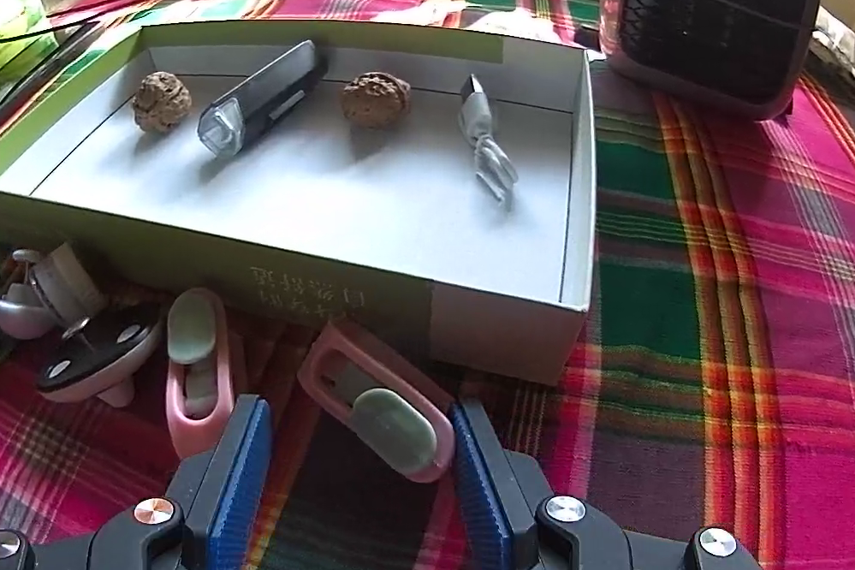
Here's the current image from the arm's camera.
**Question:** Is the walnut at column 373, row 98 narrow enough to fit between fingers with a 2 inches opening? (Y/N)
**Answer:** Y

**Question:** If the gripper picked up the pink holder at column 345, row 338, would it bring it closer to the camera or farther from the camera to place it at the box at column 330, row 218?
**Answer:** farther

**Question:** Along the camera's depth axis, is the pink holder at column 345, row 338 farther or closer than the walnut?
**Answer:** closer

**Question:** Within the camera frame, is the pink holder at column 345, row 338 situated up or down from the box at column 330, row 218?
**Answer:** down

